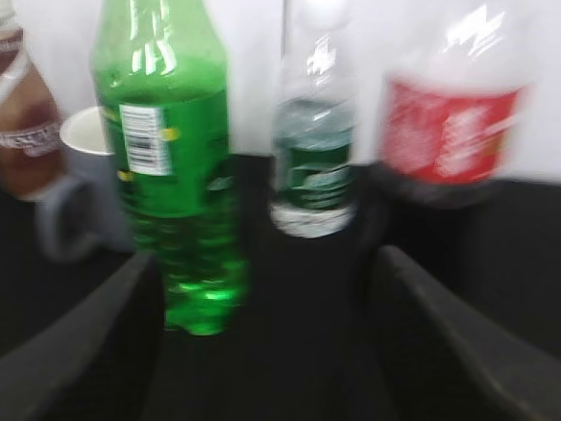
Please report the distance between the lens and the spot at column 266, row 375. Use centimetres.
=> 31
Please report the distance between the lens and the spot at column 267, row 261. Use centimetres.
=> 40
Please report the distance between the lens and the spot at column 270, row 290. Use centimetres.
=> 37
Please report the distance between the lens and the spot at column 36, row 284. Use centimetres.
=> 39
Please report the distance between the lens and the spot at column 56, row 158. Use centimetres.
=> 46
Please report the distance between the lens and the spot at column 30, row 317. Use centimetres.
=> 36
